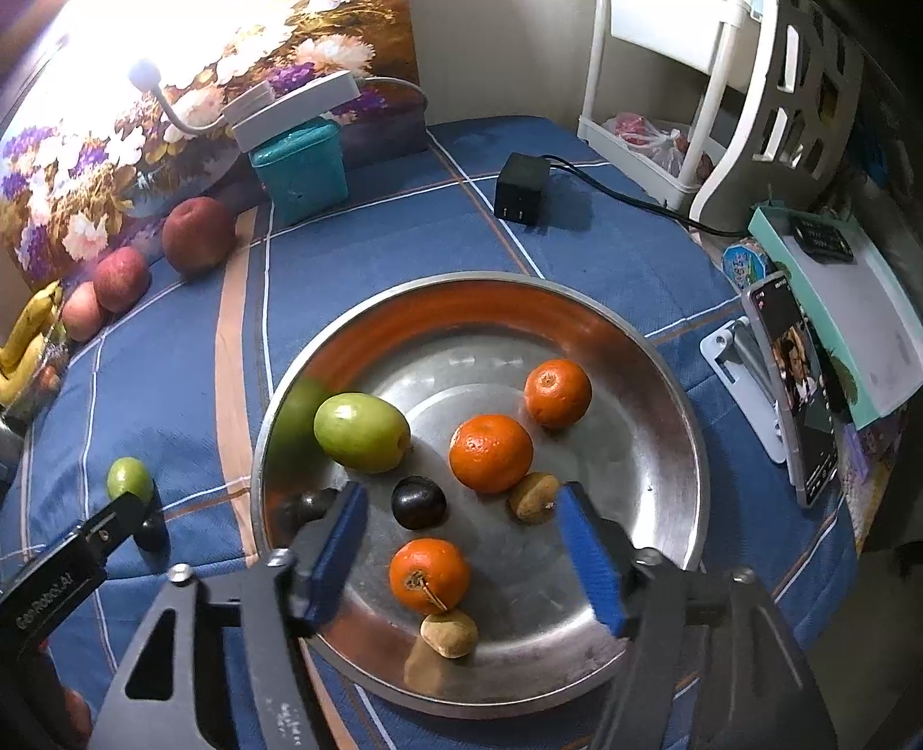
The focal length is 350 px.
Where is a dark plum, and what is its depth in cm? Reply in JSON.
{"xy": [419, 502], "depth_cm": 15.9}
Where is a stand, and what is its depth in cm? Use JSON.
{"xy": [748, 392], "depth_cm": 19.8}
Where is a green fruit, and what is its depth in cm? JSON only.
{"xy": [361, 431], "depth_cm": 15.8}
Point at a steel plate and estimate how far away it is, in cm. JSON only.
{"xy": [663, 369], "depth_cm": 17.3}
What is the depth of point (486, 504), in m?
0.18
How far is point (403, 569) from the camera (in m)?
0.14
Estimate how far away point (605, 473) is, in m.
0.18
